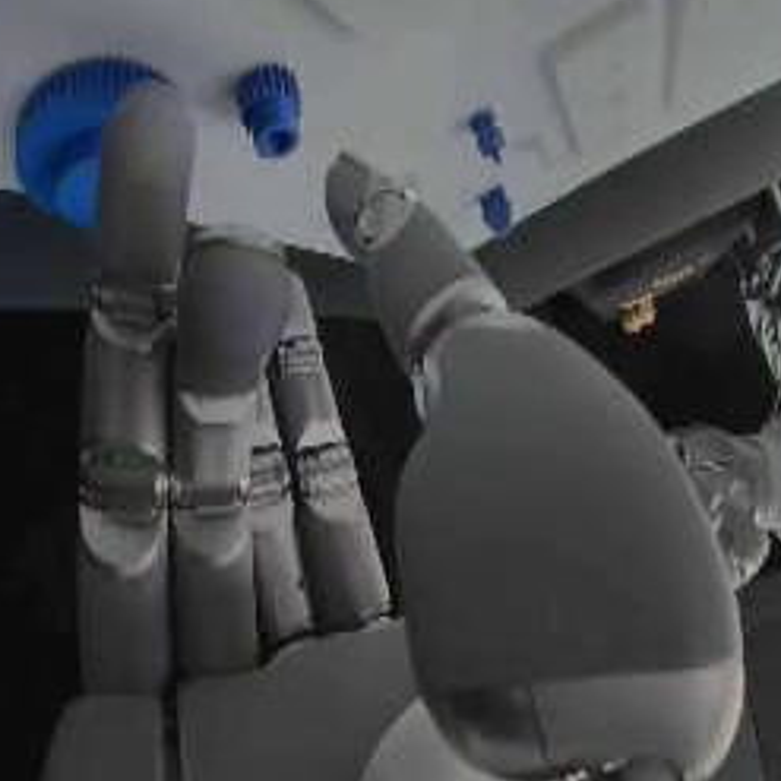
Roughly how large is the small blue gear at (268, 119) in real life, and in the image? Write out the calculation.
Real span ≈ 2.6 cm
Opposite edges: (268, 64), (268, 156)
Span in pixels = 156 − 64 = 92 px
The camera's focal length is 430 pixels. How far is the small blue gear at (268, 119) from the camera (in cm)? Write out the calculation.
Distance from the camera = focal length × real span ÷ span in pixels = 430 × 2.6 ÷ 92 = 12.2 cm
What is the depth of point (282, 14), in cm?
10.8
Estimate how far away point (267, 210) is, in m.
0.203
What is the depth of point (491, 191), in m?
0.264
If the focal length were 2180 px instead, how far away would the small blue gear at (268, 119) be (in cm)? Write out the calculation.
Distance from the camera = focal length × real span ÷ span in pixels = 2180 × 2.6 ÷ 92 = 61.6 cm
